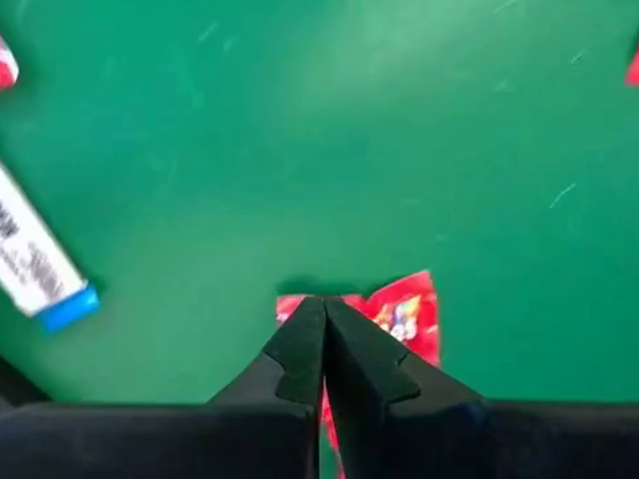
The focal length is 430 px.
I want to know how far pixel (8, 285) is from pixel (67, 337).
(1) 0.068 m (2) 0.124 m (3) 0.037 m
3
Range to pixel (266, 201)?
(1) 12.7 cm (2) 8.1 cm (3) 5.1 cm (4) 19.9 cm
4
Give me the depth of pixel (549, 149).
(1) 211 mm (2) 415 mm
1
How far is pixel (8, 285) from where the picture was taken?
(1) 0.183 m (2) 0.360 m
1
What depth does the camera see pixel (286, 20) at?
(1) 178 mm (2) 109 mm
1
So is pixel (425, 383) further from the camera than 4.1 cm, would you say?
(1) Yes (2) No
1
